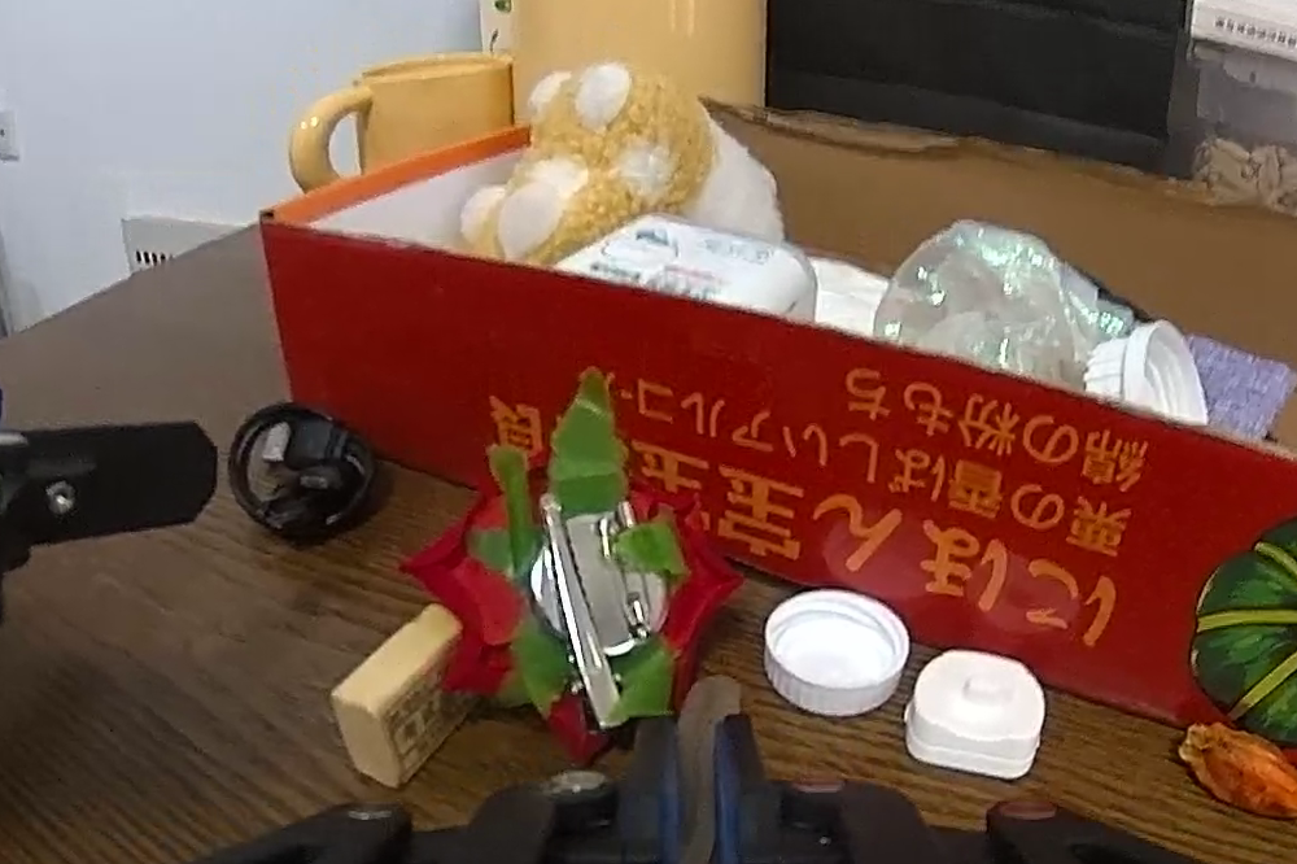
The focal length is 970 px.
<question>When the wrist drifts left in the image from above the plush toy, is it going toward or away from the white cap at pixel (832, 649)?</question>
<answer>away from</answer>
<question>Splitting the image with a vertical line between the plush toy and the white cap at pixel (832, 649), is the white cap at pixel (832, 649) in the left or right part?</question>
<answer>right</answer>
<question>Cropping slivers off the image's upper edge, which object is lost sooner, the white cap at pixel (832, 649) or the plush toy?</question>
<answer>the plush toy</answer>
